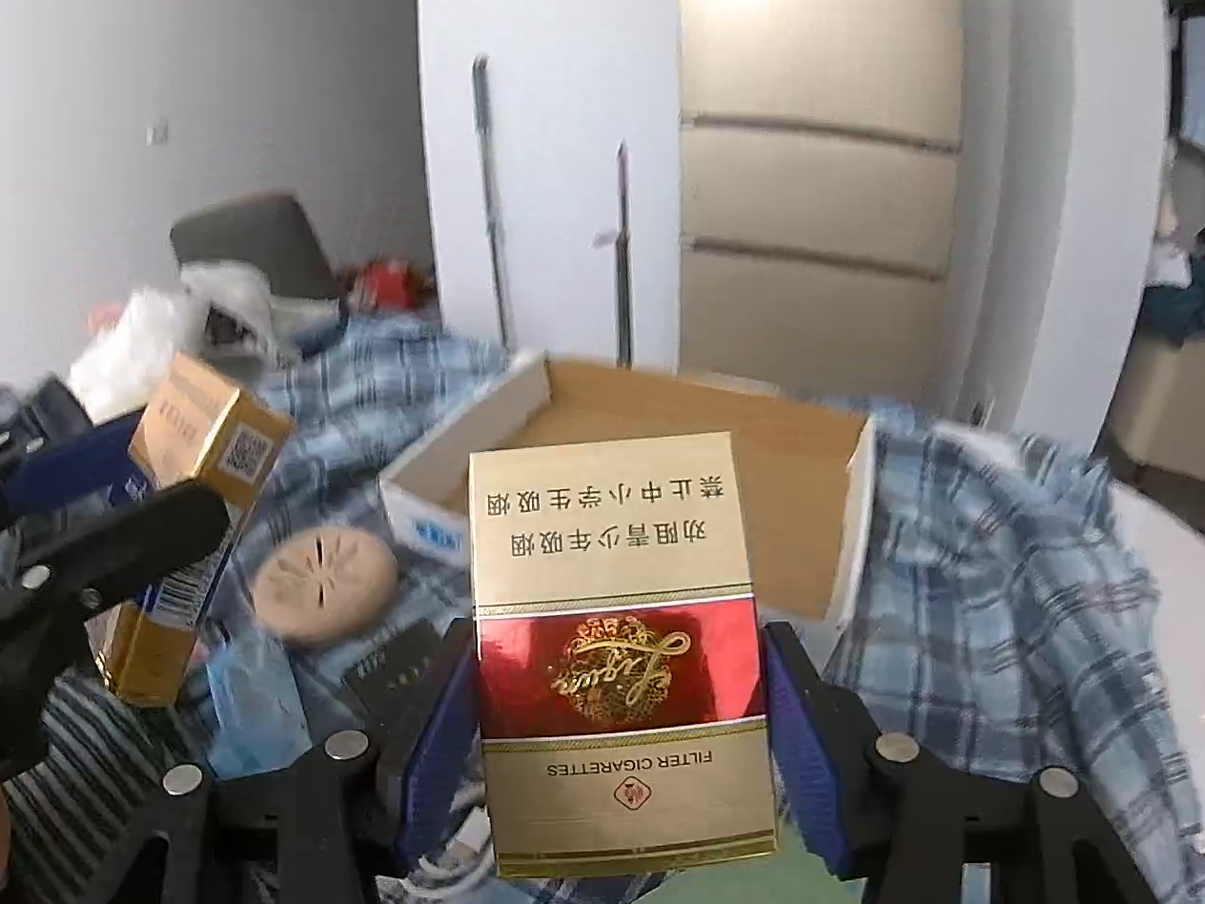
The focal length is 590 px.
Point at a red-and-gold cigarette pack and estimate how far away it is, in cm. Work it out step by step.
Position in the image: (614, 595)
Endpoints: (480, 670), (758, 644)
Apparent size = sqrt((758 - 480)^2 + (670 - 644)^2) = 279 px
Real size ≈ 5.4 cm
Depth = focal length * real size / apparent size = 590 * 5.4 / 279 = 11.4 cm
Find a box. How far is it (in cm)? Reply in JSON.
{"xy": [805, 462], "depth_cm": 38.3}
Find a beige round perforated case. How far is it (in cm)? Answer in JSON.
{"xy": [328, 583], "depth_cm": 27.6}
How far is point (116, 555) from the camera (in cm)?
8.6
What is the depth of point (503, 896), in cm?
16.4
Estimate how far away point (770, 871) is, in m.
0.168
